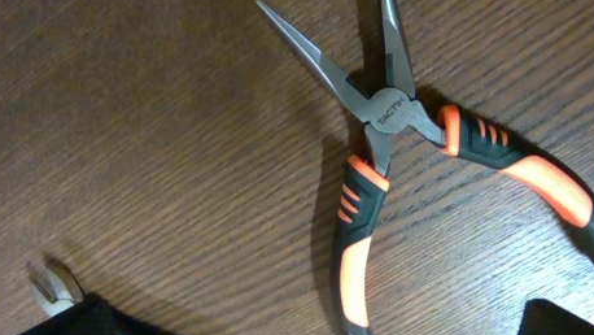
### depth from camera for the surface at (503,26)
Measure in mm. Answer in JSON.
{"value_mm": 151}

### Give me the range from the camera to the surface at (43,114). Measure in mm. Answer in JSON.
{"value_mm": 171}

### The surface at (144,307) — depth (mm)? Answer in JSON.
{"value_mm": 186}

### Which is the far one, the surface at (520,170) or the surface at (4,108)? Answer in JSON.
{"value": "surface at (4,108)"}

